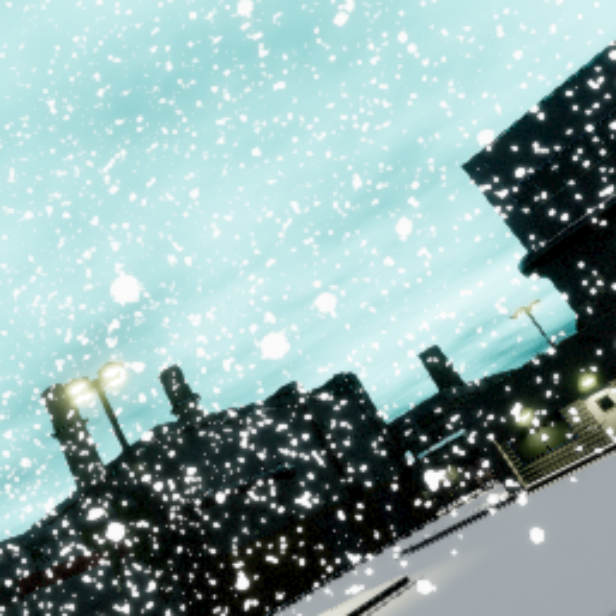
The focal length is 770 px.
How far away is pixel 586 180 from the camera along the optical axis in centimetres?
3926

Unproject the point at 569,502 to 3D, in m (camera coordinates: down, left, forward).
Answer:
(5.43, -7.13, 24.26)

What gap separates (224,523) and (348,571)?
10651mm

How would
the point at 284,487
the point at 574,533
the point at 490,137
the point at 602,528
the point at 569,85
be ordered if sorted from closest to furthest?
the point at 490,137, the point at 602,528, the point at 574,533, the point at 569,85, the point at 284,487

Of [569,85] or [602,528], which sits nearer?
[602,528]

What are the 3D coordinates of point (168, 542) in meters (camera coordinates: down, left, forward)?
(7.30, 4.56, 24.25)

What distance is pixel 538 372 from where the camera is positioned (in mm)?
41050

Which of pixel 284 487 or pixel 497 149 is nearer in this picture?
pixel 497 149

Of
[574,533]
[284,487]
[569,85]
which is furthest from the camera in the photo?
[284,487]

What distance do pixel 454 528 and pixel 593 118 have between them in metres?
21.0

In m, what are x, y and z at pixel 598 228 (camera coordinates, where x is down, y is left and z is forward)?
(-3.87, -12.85, 38.37)

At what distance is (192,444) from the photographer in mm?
63465

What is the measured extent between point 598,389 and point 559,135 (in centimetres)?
1227

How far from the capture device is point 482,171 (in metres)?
41.5

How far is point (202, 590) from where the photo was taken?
196 ft

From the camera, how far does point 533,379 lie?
41198 millimetres

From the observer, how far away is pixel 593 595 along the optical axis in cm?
1017

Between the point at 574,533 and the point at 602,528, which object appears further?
the point at 574,533

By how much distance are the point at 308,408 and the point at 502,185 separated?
128 feet

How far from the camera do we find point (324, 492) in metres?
72.6

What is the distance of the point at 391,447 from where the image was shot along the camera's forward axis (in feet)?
271

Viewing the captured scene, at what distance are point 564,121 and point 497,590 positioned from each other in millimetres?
30069

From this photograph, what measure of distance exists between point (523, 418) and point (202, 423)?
30510 millimetres
